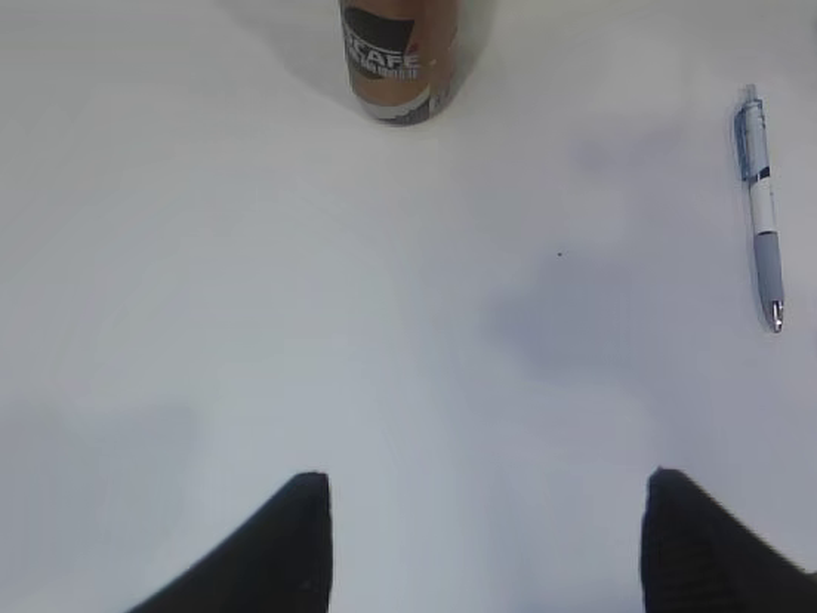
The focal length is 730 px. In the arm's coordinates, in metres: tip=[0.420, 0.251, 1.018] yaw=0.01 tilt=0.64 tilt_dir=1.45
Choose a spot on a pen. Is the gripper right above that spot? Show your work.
Pen: pixel (751, 122)
Where the gripper would land: (432, 525)
Error right in the image ~ 0.177 m
Error up in the image ~ 0.225 m
Image right, in the arm's axes = (cos(yaw), sin(yaw)) = (cos(0.01), sin(0.01)) = (1.000, 0.010)
Image up, in the arm's axes = (-sin(yaw), cos(yaw)) = (-0.010, 1.000)
Move = error right * image right + error up * image up = 0.177 * (1.000, 0.010) + 0.225 * (-0.010, 1.000) = (0.175, 0.227) m
New position = tip + move = (0.420, 0.251) + (0.175, 0.227) = (0.595, 0.478) m
Distance to move = sqrt(0.175**2 + 0.227**2) = 0.287 m
Lined up (within 0.02 m)? 0.287 >= 0.02, so no
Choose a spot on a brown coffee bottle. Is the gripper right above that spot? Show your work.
Brown coffee bottle: pixel (400, 40)
Where the gripper would land: (432, 525)
Error right in the image ~ -0.023 m
Error up in the image ~ 0.217 m
Image right, in the arm's axes = (cos(yaw), sin(yaw)) = (cos(0.01), sin(0.01)) = (1.000, 0.010)
Image up, in the arm's axes = (-sin(yaw), cos(yaw)) = (-0.010, 1.000)
Move = error right * image right + error up * image up = -0.023 * (1.000, 0.010) + 0.217 * (-0.010, 1.000) = (-0.025, 0.217) m
New position = tip + move = (0.420, 0.251) + (-0.025, 0.217) = (0.395, 0.468) m
Distance to move = sqrt((-0.025)**2 + 0.217**2) = 0.218 m
Lined up (within 0.02 m)? 0.218 >= 0.02, so no
